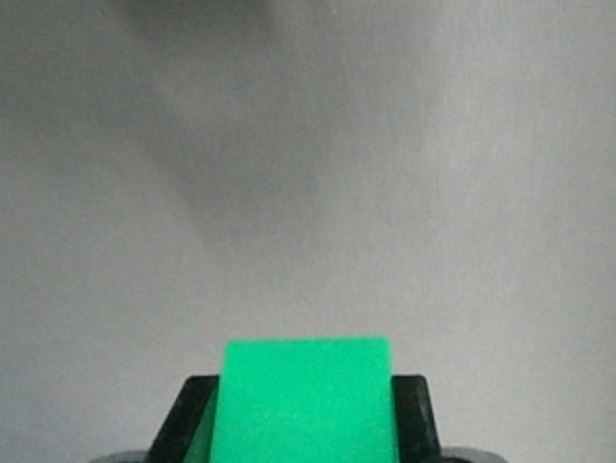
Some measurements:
Depth of the point at (487,123) minus depth of the green cube at (305,456) in millimetres? Format: JSON Answer: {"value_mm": 88}
Work out how far the point at (525,95) is from the point at (580,442). (Unit: millimetres) Format: JSON Answer: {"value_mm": 243}
Compared with the point at (580,442), is the point at (20,82) closer to the camera? Format: JSON Answer: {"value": true}
